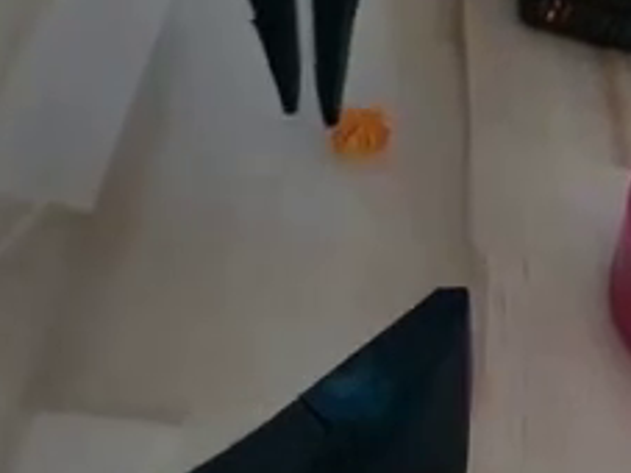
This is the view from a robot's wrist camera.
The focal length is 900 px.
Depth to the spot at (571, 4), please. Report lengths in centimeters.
Roughly 45.1 centimeters
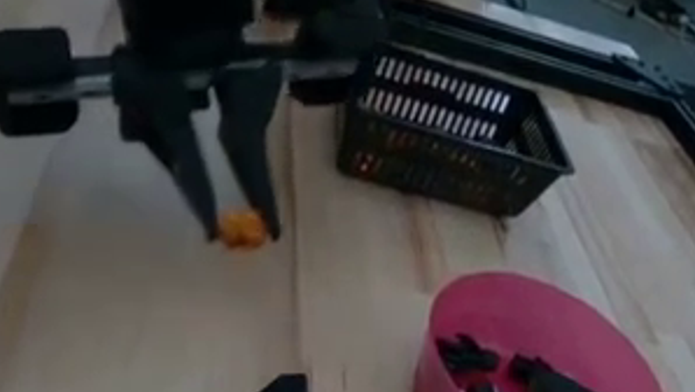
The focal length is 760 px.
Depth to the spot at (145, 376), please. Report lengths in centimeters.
Roughly 32.2 centimeters
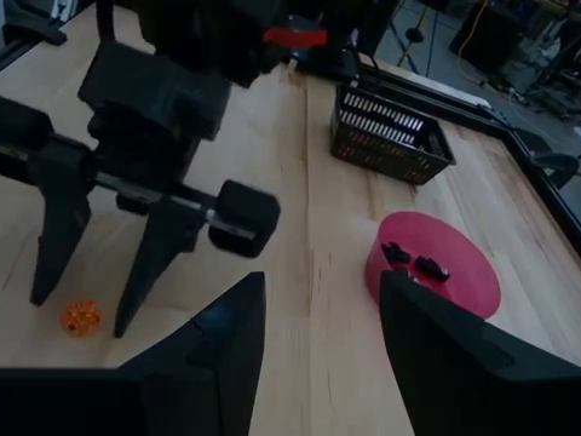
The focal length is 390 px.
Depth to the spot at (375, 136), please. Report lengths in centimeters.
Roughly 46.5 centimeters
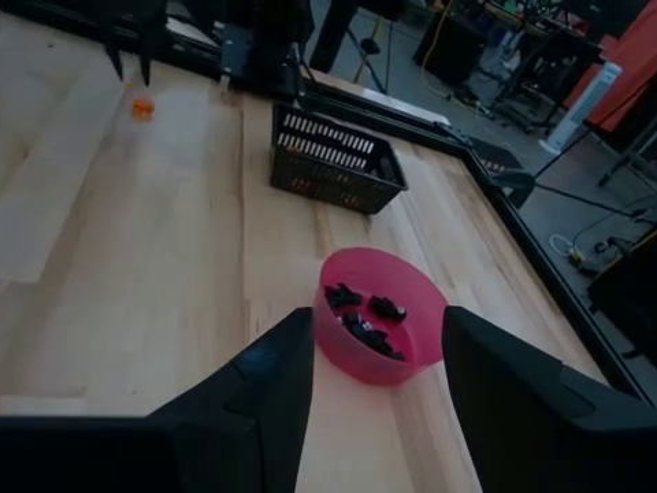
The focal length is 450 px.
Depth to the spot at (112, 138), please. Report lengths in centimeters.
Roughly 43.9 centimeters
